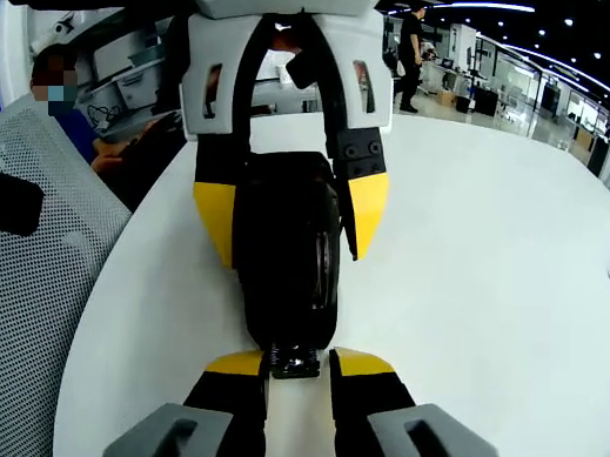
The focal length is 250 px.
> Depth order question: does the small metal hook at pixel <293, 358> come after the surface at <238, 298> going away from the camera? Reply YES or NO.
NO
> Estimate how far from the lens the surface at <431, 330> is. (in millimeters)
133 mm
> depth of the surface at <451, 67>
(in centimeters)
340.0 cm
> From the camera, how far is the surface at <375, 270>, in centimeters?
17.1 cm
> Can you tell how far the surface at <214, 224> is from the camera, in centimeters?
11.6 cm
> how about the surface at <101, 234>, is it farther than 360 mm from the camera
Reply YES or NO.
NO
